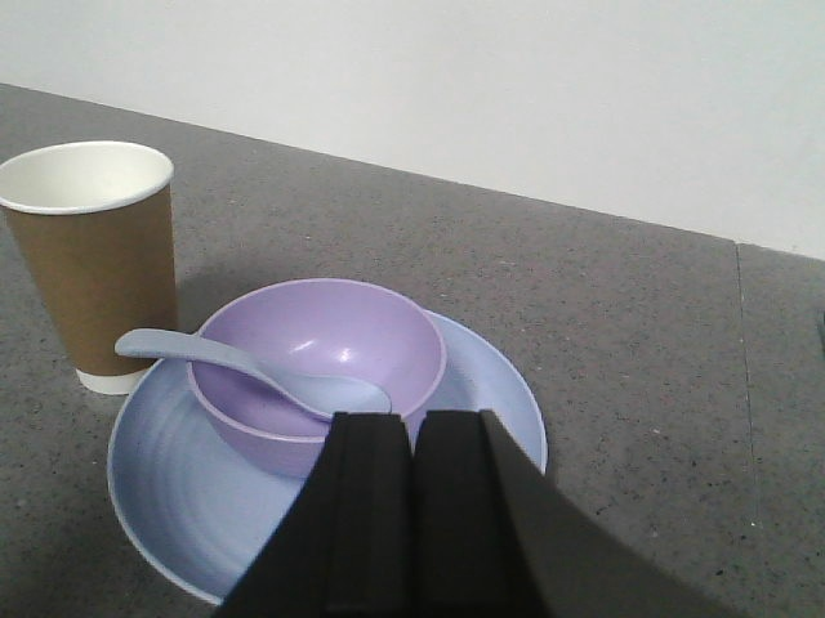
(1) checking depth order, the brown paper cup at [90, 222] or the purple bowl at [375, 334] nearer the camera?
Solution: The brown paper cup.
